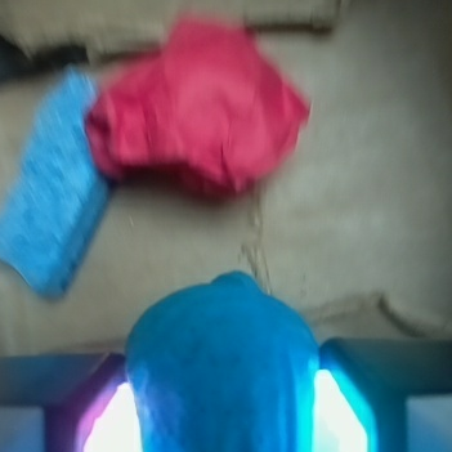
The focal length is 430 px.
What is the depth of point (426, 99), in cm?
14.5
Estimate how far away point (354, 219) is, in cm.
14.7
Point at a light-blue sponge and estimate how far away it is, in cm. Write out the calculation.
Position in the image: (44, 227)
Edge pixels: (20, 167), (106, 202)
Size in pixels = sqrt((106 - 20)**2 + (202 - 167)**2) = 93 px
Physical size ~ 3.0 cm
Distance = focal length * physical size / size in pixels = 430 * 3.0 / 93 = 13.9 cm
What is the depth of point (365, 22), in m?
0.15
